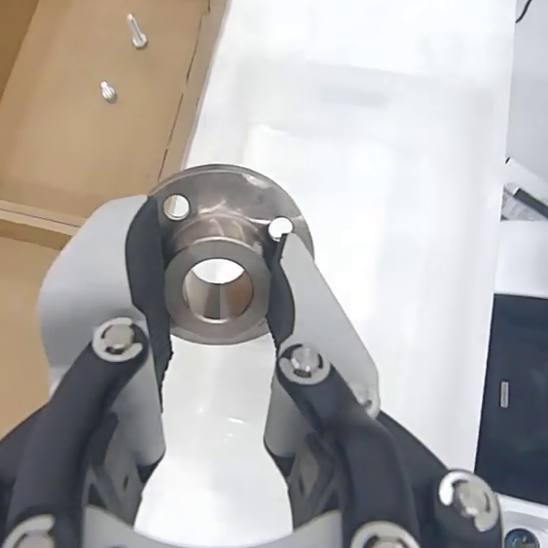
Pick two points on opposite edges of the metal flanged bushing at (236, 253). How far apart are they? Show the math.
Real size ≈ 5.2 cm
Edges: (226, 165), (246, 340)
Apparent size = √((246 - 226)² + (340 - 165)²) = 176 px
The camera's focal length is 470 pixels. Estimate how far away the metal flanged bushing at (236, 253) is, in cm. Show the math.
Distance from the camera = focal length · real size / apparent size = 470 · 5.2 / 176 = 13.9 cm
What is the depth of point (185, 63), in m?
0.46
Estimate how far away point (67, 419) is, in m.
0.08
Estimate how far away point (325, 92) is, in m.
0.45
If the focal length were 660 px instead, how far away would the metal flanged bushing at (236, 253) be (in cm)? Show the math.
Distance from the camera = focal length · real size / apparent size = 660 · 5.2 / 176 = 19.5 cm
